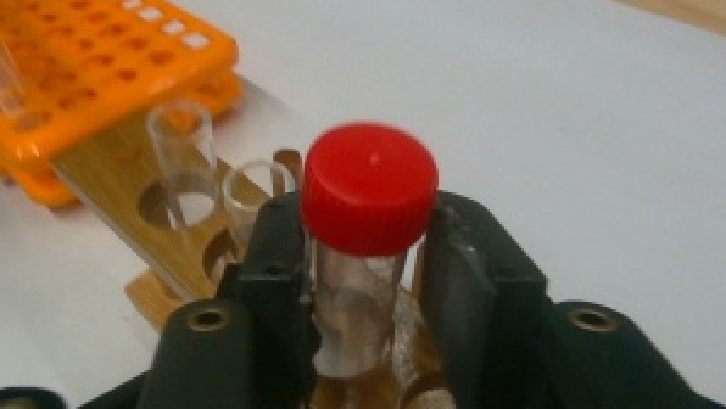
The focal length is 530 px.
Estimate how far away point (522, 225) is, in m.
0.24
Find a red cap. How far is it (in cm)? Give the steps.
Pixel: (371, 174)
Opposite edges: (303, 189), (434, 189)
Apparent size = 434 − 303 = 131 px
Real size ≈ 1.7 cm
Distance from the camera = focal length × real size / apparent size = 530 × 1.7 / 131 = 6.9 cm
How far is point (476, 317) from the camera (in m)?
0.07
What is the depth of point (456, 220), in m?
0.08
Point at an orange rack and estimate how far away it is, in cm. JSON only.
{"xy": [113, 54], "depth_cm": 27.2}
